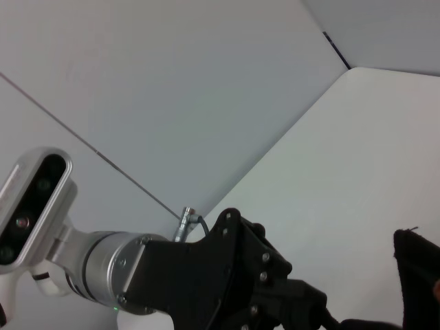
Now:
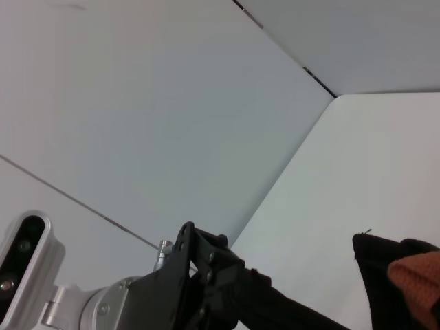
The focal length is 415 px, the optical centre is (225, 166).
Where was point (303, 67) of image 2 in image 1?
[323, 32]
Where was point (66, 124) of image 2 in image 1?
[70, 49]
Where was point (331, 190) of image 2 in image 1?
[329, 162]
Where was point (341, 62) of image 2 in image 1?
[364, 33]
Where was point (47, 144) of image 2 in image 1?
[48, 67]
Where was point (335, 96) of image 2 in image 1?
[349, 67]
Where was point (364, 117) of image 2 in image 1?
[376, 95]
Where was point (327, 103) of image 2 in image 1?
[340, 73]
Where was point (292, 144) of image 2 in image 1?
[297, 109]
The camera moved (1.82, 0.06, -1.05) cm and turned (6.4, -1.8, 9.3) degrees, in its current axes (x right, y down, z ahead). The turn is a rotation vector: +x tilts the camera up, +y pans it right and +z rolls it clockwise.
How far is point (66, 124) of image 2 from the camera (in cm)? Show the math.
Same point in image 1: (70, 49)
Lens distortion: small
With the camera's turn undone = (70, 49) rotated by (-6.4, 1.8, -9.3) degrees = (75, 123)
Parallax in x = 75 − 66 = 9 px, too small to triangulate
Depth by eye ≈ 62.8 cm
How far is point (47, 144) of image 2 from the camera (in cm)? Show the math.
Same point in image 1: (48, 67)
Lens distortion: small
With the camera's turn undone = (48, 67) rotated by (-6.4, 1.8, -9.3) degrees = (56, 143)
Parallax in x = 56 − 47 = 9 px, too small to triangulate
Depth by eye ≈ 62.2 cm
